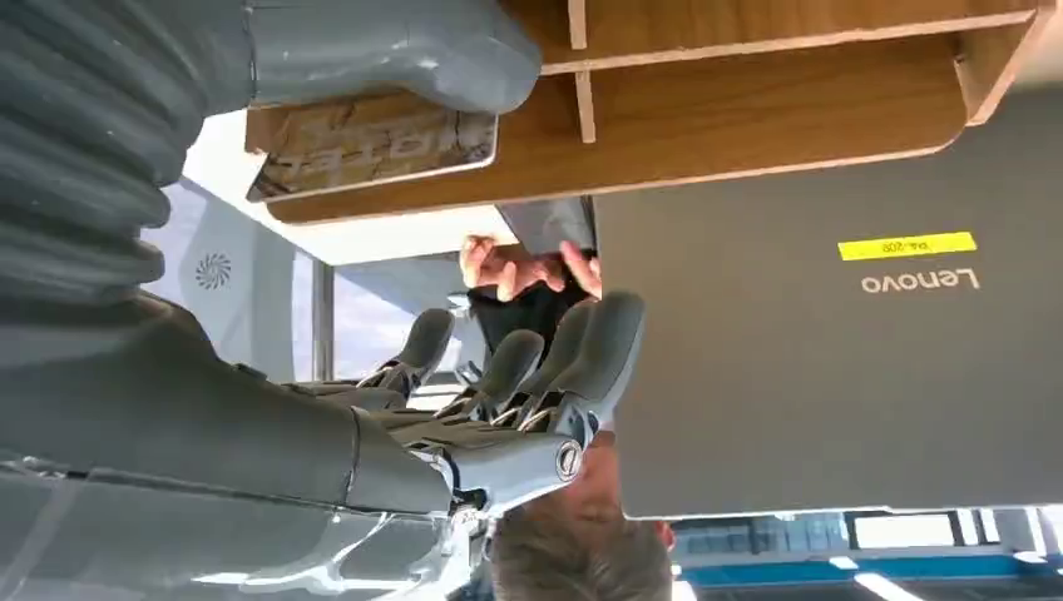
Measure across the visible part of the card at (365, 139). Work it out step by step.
Physical size ≈ 5.5 cm
Endpoints: (265, 154), (498, 120)
Size in pixels = √((498 - 265)² + (154 - 120)²) = 235 px
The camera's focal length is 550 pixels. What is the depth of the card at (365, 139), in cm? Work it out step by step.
Distance from the camera = focal length · physical size / size in pixels = 550 · 5.5 / 235 = 12.9 cm
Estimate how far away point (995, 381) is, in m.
0.281
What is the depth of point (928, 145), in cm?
13.6
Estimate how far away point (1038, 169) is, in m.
0.321
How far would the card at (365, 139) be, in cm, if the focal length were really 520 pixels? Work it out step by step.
Distance from the camera = focal length · physical size / size in pixels = 520 · 5.5 / 235 = 12.2 cm
